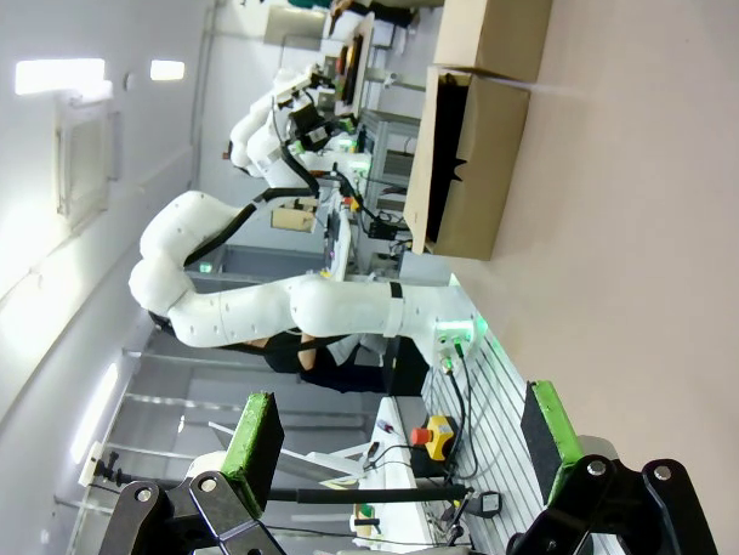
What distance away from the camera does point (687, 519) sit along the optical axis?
6.6 cm

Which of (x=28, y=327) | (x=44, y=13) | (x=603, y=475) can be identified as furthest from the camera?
(x=28, y=327)

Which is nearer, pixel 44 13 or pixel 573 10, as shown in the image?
pixel 573 10

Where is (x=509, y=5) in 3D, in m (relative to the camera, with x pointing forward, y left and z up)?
(0.450, -0.168, 0.331)

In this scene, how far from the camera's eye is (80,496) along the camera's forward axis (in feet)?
7.707

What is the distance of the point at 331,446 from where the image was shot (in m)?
3.747

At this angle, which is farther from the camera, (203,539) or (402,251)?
(402,251)

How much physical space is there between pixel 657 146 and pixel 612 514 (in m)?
0.330

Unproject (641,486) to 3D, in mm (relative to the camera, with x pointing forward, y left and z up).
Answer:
(84, -65, -50)

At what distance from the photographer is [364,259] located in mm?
2651

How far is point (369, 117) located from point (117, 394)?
294.0cm

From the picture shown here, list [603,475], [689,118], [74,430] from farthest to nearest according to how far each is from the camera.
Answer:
[74,430]
[689,118]
[603,475]

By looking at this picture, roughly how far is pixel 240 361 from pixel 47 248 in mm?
2435

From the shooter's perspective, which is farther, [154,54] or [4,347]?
[154,54]

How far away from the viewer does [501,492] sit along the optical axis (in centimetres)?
72.0

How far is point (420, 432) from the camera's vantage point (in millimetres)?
956

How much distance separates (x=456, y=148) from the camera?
561mm

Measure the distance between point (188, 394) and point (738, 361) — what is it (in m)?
4.032

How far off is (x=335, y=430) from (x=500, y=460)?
3365 mm

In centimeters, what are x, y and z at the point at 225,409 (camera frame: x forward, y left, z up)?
(366.9, 128.3, -116.9)

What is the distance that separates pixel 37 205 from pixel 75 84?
0.772 metres

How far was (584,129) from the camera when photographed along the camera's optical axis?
1.326ft

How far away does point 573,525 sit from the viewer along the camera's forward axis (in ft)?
0.241
